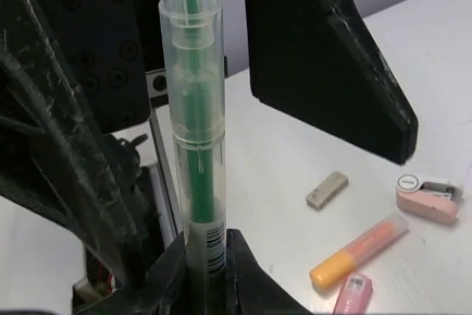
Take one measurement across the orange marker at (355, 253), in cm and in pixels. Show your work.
Physical size ≈ 12.0 cm
Edge pixels: (313, 284), (404, 219)
Size in pixels = sqrt((404 - 313)^2 + (284 - 219)^2) = 112 px
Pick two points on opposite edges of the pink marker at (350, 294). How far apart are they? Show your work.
Physical size ≈ 2.8 cm
Edge pixels: (339, 291), (368, 301)
Size in pixels = sqrt((368 - 339)^2 + (301 - 291)^2) = 31 px
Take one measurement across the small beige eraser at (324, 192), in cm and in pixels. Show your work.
Physical size ≈ 5.7 cm
Edge pixels: (310, 205), (344, 174)
Size in pixels = sqrt((344 - 310)^2 + (205 - 174)^2) = 46 px
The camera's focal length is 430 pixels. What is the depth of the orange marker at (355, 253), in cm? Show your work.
Distance from the camera = focal length * physical size / size in pixels = 430 * 12.0 / 112 = 46.1 cm
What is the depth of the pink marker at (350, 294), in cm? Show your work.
Distance from the camera = focal length * physical size / size in pixels = 430 * 2.8 / 31 = 38.8 cm
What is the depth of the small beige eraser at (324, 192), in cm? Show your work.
Distance from the camera = focal length * physical size / size in pixels = 430 * 5.7 / 46 = 53.3 cm
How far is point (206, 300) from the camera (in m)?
0.12
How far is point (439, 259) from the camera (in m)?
0.42
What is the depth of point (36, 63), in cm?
8.5
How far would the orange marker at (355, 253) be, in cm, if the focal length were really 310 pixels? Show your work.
Distance from the camera = focal length * physical size / size in pixels = 310 * 12.0 / 112 = 33.2 cm
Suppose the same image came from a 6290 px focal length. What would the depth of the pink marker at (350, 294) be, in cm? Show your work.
Distance from the camera = focal length * physical size / size in pixels = 6290 * 2.8 / 31 = 568.1 cm
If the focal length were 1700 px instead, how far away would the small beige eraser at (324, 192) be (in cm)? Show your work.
Distance from the camera = focal length * physical size / size in pixels = 1700 * 5.7 / 46 = 210.7 cm
